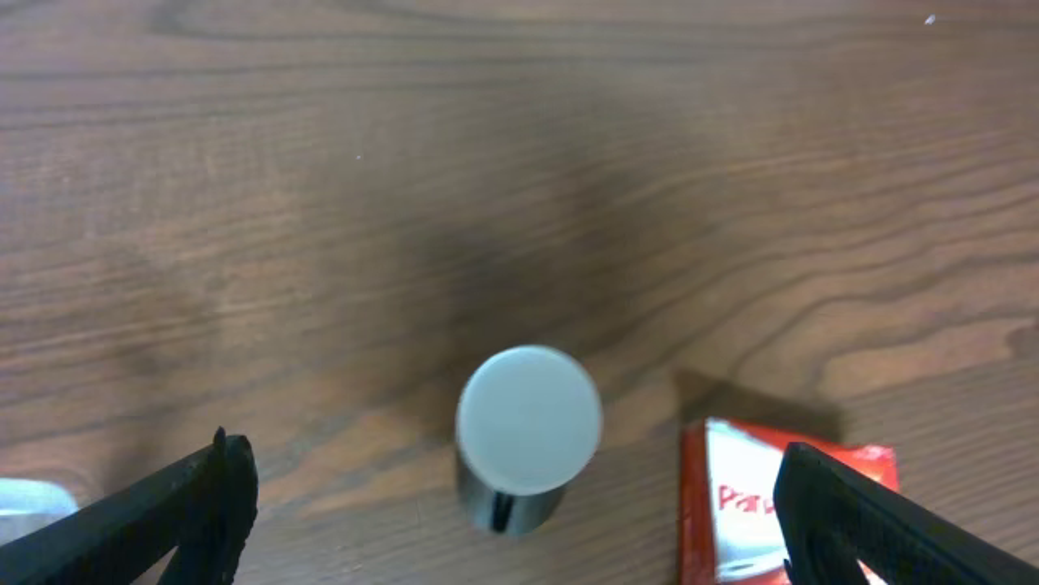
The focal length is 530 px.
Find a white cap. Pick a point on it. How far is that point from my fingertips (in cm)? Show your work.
Where the fingertips would meet: at (513, 483), depth ~ 9.5 cm
White cap: at (528, 424), depth ~ 10.7 cm
Ahead = object depth - fingertip depth = 10.7 - 9.5 = 1.2 cm
Right of the fingertips ~ 0.3 cm
Down from the fingertips ~ -0.8 cm
Straight-line distance = sqrt(ahead**2 + right**2 + down**2) = sqrt(1.2**2 + 0.3**2 + (-0.8)**2) = 1.5 cm
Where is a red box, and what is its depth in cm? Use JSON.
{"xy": [731, 535], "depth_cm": 17.6}
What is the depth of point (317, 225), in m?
0.241
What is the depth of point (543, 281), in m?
0.240
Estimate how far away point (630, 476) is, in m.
0.212
